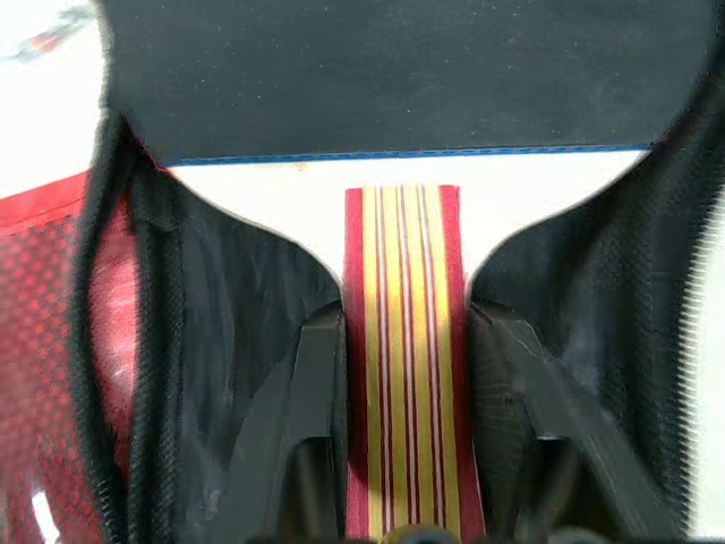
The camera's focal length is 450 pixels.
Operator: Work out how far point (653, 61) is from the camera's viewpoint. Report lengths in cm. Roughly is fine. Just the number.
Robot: 10
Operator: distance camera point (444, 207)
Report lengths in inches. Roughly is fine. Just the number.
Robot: 4
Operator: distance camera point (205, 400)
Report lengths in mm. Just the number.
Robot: 114
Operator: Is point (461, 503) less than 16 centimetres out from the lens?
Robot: yep
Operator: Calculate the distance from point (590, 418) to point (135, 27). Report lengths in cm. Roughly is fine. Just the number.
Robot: 13
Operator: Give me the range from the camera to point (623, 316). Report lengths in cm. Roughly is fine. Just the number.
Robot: 11
